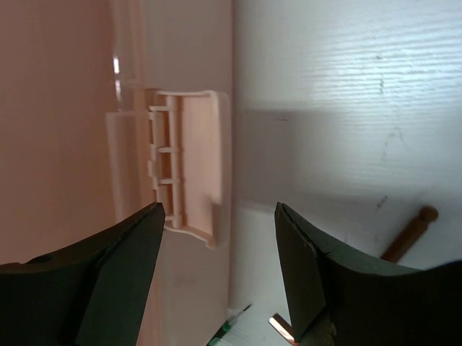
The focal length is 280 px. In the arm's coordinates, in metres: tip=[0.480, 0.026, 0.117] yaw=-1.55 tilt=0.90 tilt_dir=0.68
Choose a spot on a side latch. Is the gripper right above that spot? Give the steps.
Side latch: pixel (192, 169)
Going straight down, the gripper lands at: (301, 176)
Gap right in the picture ≈ -0.023 m
Gap up in the picture ≈ 0.017 m
Picture right, in the arm's axes = (cos(yaw), sin(yaw)) = (cos(-1.55), sin(-1.55)) = (0.021, -1.000)
Picture up, in the arm's axes = (-sin(yaw), cos(yaw)) = (1.000, 0.021)
Move = gap right × picture right + gap up × picture up = -0.023 × (0.021, -1.000) + 0.017 × (1.000, 0.021) = (0.017, 0.023) m
New position = tip + move = (0.480, 0.026) + (0.017, 0.023) = (0.497, 0.049) m
Length of the move = √(0.017² + 0.023²) = 0.029 m
Lined up (within 0.02 m)? 0.029 ≥ 0.02, so no
